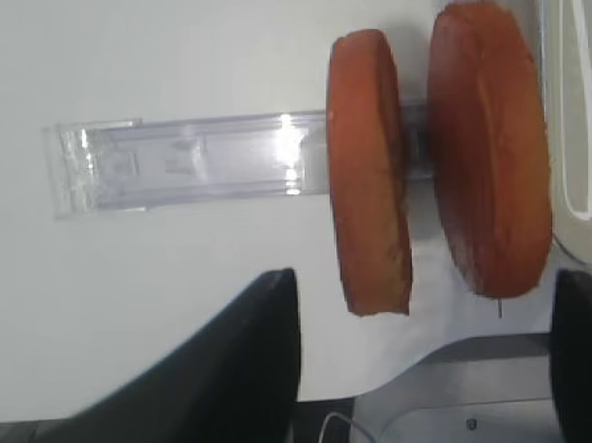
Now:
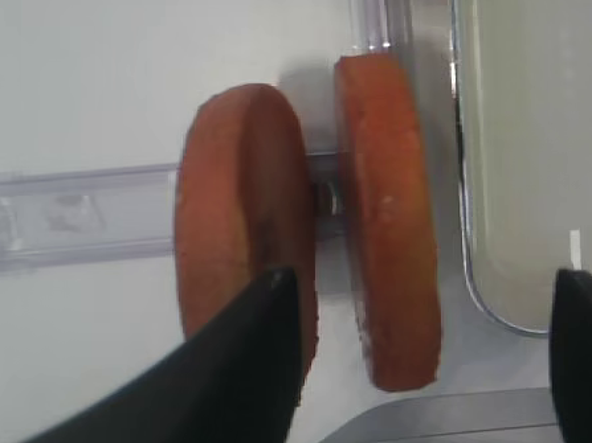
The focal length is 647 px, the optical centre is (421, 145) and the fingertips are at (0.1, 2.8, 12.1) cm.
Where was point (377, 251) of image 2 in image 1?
[500, 160]
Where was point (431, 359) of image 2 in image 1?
[541, 260]
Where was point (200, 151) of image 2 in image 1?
[343, 76]
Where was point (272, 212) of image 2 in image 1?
[393, 138]
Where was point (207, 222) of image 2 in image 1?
[355, 135]
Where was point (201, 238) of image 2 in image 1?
[351, 149]
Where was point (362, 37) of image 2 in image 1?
out of view
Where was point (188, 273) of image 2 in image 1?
[340, 178]
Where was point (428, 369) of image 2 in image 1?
[537, 271]
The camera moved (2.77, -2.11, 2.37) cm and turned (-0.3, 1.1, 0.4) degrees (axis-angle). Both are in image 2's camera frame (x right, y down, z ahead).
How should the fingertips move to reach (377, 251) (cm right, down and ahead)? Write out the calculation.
Match in image 1: (500, 160)
Lens distortion: small
With the camera's turn undone = (500, 160) rotated by (0.3, -1.1, -0.4) degrees = (488, 156)
Parallax in x = 488 − 377 = 111 px
Pixels from centre = 488 − 421 = 67 px
Depth = (focal length × move right − pixels from centre × move ahead) ÷ parallax = (647 × 2.77 − 67 × 2.37) ÷ 111 = (1792.19 − 158.79) ÷ 111 = 1633.4 ÷ 111 = 14.7 cm
Right of the camera = (x − centre x) × depth ÷ focal length = (377 − 421) × 14.7 ÷ 647 = -1.0 cm
Down from the camera = (y − centre y) × depth ÷ focal length = (251 − 145) × 14.7 ÷ 647 = 2.4 cm
Offset = (right, down, depth) − fingertips = (-1.0, 2.4, 14.7) − (0.1, 2.8, 12.1) = (-1.1, -0.4, 2.6) cm
Between the fingers? no
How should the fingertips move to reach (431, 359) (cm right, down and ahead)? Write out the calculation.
Match in image 1: (541, 260)
Lens distortion: small
With the camera's turn undone = (541, 260) rotated by (0.3, -1.1, -0.4) degrees = (529, 255)
Parallax in y = 255 − 359 = -104 px
Pixels from centre = 255 − 145 = 110 px
Depth = (focal length × move down − pixels from centre × move ahead) ÷ parallax = (647 × (-2.11) − 110 × 2.37) ÷ (-104) = (-1365.17 − 260.7) ÷ (-104) = -1625.87 ÷ (-104) = 15.6 cm
Right of the camera = (x − centre x) × depth ÷ focal length = (431 − 421) × 15.6 ÷ 647 = 0.2 cm
Down from the camera = (y − centre y) × depth ÷ focal length = (359 − 145) × 15.6 ÷ 647 = 5.2 cm
Offset = (right, down, depth) − fingertips = (0.2, 5.2, 15.6) − (0.1, 2.8, 12.1) = (0.1, 2.4, 3.5) cm
Between the fingers? no
